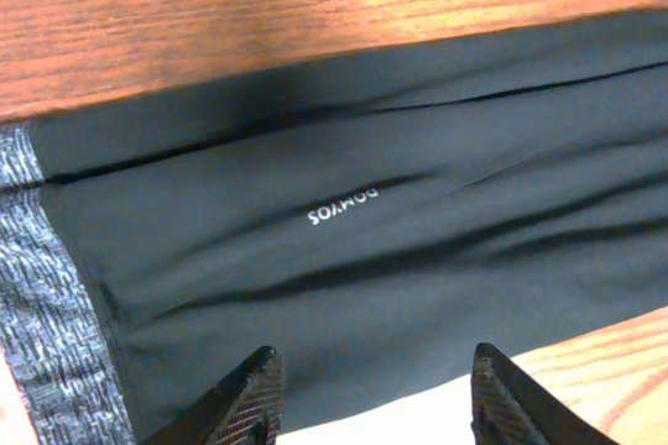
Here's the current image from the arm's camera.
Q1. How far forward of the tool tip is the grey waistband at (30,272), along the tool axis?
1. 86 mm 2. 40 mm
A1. 1.

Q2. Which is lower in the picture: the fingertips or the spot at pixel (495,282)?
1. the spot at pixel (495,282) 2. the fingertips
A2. 2.

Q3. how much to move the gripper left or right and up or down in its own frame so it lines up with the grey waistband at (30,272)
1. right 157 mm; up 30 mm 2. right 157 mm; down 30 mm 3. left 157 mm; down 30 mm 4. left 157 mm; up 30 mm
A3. 3.

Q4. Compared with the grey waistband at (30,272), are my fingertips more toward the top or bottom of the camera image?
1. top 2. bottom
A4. 2.

